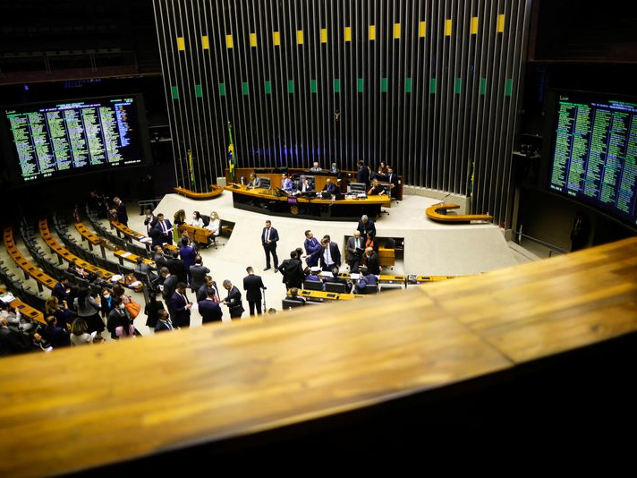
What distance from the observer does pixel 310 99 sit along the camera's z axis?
1436 cm

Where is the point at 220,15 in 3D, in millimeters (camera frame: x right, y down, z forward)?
(-2741, -6241, 14028)

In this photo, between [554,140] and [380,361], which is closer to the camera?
[380,361]

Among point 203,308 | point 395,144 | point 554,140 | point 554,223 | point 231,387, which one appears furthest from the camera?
point 395,144

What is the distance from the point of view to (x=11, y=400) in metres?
1.00

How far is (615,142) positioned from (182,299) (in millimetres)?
6860

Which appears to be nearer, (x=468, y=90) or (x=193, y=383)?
(x=193, y=383)

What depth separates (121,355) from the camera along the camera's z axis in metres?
1.12

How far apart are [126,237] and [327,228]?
480 centimetres

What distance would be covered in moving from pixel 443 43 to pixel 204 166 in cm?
764

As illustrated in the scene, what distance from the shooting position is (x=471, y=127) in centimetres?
1234

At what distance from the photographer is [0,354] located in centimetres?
631

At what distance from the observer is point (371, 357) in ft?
3.59

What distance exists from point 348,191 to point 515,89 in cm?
433

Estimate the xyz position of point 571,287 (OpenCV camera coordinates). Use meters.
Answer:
(0.68, 0.13, 1.36)

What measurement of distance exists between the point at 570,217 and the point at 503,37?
424 centimetres

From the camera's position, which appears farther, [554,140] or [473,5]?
[473,5]

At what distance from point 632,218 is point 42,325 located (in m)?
8.56

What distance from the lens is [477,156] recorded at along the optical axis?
1237cm

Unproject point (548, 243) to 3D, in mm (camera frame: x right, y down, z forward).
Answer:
(5205, 112, 11461)

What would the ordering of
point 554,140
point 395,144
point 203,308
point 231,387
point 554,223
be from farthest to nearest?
point 395,144, point 554,223, point 554,140, point 203,308, point 231,387

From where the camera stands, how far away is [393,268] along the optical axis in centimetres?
1035

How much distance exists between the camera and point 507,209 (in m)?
11.9
